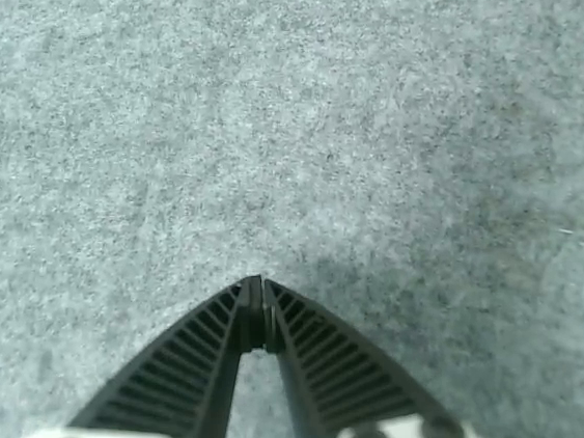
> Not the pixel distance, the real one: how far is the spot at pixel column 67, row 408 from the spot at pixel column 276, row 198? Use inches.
3.8 in
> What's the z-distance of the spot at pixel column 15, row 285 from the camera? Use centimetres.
16.7 cm
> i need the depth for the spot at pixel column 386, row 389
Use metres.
0.087 m
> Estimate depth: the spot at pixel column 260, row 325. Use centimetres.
11.9 cm
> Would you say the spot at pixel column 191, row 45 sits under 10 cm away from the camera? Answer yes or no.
no
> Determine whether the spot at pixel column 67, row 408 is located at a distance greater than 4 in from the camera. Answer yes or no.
yes
